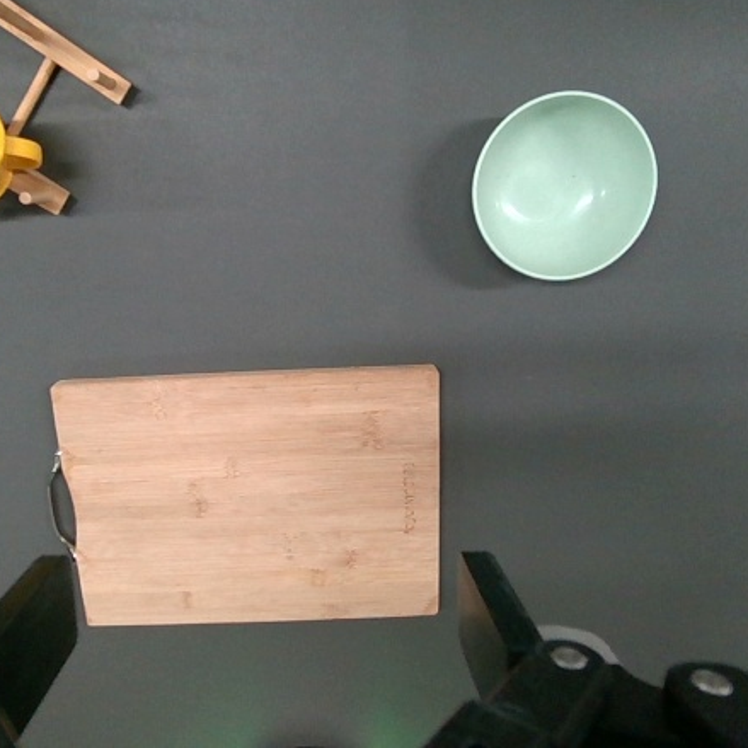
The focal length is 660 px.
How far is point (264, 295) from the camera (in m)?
0.56
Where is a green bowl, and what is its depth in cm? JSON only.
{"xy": [564, 184], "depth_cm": 51.8}
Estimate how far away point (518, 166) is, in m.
0.51
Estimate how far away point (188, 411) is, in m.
0.56
